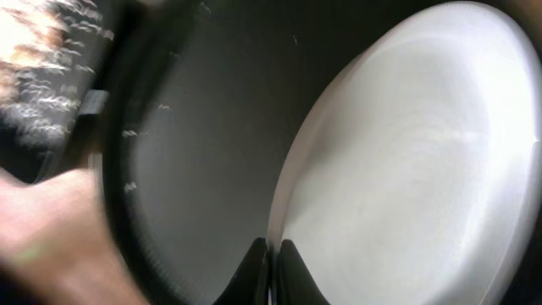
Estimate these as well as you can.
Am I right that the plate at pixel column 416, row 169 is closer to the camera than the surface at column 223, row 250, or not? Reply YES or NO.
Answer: YES
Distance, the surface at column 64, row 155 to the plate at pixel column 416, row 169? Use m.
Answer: approximately 0.263 meters
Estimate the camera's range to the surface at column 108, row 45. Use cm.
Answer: approximately 21.4 centimeters
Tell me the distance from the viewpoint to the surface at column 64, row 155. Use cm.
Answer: approximately 23.2 centimeters
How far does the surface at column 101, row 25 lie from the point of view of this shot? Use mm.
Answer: approximately 249 millimeters
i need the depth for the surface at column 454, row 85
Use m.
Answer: approximately 0.098 meters
